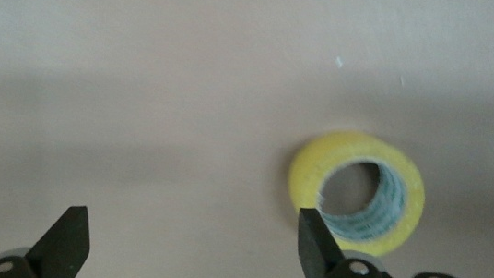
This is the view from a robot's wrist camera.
| the tape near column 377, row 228 sideways correction (metres) | right 0.160 |
| end effector to the tape axial (metres) | 0.160 |
